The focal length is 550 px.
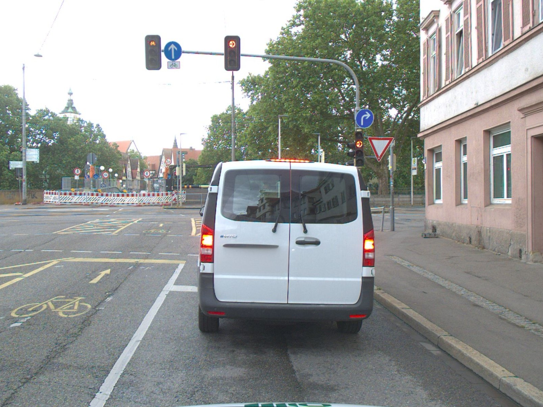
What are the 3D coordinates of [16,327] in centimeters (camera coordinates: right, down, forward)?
(-292, 135, 621)

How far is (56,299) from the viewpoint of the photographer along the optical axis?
778 centimetres

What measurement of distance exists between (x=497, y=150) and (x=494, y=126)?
66 centimetres

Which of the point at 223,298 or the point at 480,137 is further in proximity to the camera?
the point at 480,137

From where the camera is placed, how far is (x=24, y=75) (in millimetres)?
44985

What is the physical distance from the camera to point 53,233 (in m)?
18.1

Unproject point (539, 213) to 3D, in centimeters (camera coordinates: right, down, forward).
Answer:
(558, 20, 1154)

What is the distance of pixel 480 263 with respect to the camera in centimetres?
1185

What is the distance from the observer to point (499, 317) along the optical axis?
6.92 metres

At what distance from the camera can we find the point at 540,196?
11.5m

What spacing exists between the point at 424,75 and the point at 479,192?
6436 mm

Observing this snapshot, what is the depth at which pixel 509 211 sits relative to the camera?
42.1ft

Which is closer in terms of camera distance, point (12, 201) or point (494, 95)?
point (494, 95)

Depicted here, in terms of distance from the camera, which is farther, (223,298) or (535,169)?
(535,169)

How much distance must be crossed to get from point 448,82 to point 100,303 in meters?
12.8

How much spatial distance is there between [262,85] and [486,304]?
126ft

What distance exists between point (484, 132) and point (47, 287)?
11.0 m

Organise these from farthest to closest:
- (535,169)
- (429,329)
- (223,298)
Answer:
(535,169) > (429,329) > (223,298)

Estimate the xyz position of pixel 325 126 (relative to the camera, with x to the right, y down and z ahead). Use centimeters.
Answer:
(409, -564, 4195)

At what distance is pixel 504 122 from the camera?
13.0 m

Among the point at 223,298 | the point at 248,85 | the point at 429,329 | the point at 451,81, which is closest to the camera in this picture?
the point at 223,298

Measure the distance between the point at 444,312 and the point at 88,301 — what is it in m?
4.82

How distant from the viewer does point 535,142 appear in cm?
1155
